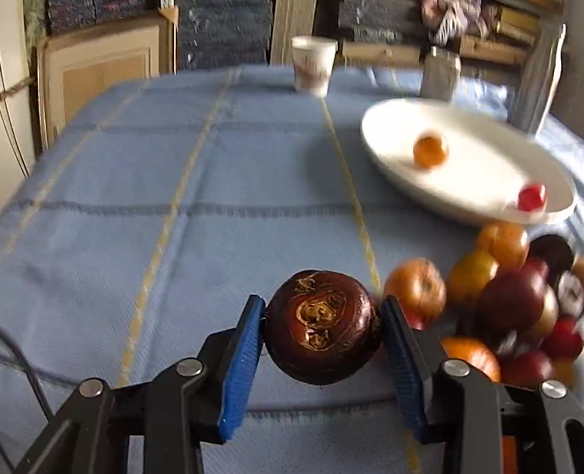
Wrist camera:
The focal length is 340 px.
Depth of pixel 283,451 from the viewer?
approx. 0.145 meters
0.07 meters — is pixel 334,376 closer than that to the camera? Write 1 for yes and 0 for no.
0
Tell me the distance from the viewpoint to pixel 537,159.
approx. 0.337 meters
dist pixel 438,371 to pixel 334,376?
approx. 0.037 meters
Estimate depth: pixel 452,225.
approx. 0.271 meters
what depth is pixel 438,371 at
approx. 0.075 meters
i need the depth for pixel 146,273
approx. 0.226 meters
